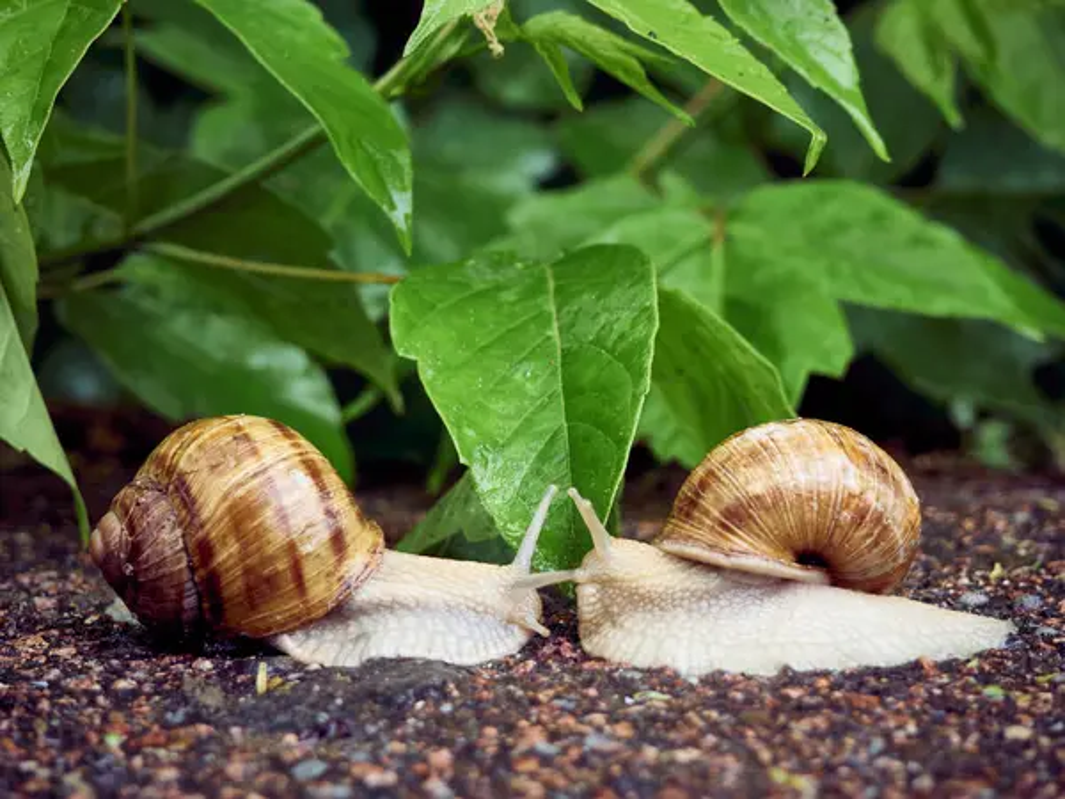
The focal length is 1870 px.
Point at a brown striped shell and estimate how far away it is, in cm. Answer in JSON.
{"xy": [235, 533], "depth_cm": 27.3}
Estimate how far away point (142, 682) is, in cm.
26.3
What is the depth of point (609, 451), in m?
0.273
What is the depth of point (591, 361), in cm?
28.2
